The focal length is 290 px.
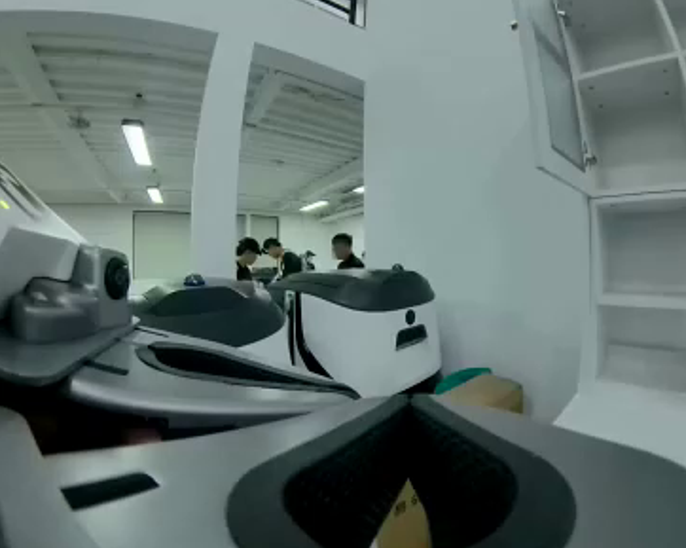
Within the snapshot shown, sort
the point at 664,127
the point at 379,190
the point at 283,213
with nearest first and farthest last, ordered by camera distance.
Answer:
the point at 664,127
the point at 379,190
the point at 283,213

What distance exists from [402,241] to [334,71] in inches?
47.12

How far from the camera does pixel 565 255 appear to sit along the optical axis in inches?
28.81

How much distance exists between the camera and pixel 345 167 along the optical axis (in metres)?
3.740

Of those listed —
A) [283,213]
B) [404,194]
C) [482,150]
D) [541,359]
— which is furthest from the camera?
[283,213]

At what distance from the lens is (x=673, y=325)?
0.441m

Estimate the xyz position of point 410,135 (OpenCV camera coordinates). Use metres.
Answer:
(0.320, -0.712, 1.345)

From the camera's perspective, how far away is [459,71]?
1034 millimetres

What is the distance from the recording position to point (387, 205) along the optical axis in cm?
153.8

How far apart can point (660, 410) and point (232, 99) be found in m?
1.989

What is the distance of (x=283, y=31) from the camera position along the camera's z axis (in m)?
1.408

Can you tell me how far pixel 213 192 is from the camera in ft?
4.317

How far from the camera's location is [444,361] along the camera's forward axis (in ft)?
4.026

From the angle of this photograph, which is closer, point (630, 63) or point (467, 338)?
point (630, 63)

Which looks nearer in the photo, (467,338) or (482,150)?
(482,150)

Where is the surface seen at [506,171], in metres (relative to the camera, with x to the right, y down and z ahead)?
(0.587, -0.382, 0.893)

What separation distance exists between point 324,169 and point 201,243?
9.811ft

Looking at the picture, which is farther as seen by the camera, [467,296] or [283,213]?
[283,213]

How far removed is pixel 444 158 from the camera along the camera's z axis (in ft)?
3.798

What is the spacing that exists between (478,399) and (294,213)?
432.4 cm

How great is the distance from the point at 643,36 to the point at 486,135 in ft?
2.183

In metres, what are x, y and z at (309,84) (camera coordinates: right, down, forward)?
(-0.324, -1.483, 2.059)

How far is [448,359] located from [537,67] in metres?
1.154
